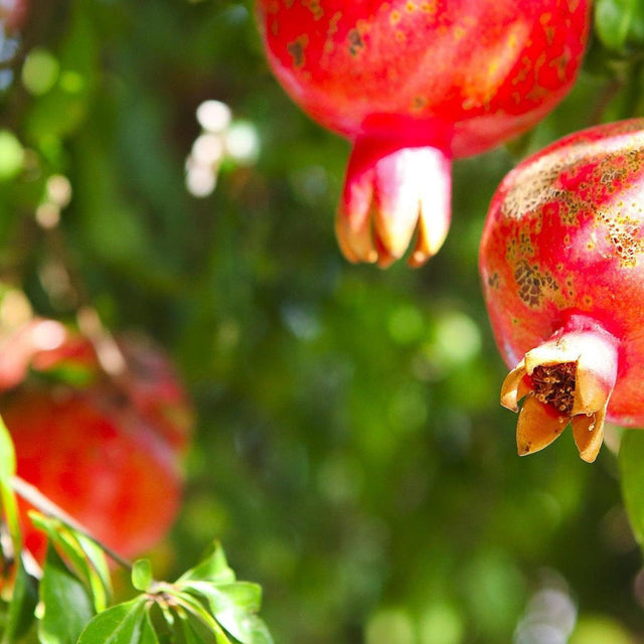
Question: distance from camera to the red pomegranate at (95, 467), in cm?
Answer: 66.0

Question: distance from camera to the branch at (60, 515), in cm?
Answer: 47.6

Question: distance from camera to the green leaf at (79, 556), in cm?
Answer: 47.4

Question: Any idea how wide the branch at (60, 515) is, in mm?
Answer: 3

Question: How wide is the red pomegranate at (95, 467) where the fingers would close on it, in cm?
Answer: 7.9

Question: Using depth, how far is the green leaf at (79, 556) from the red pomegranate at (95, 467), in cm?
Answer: 18.7

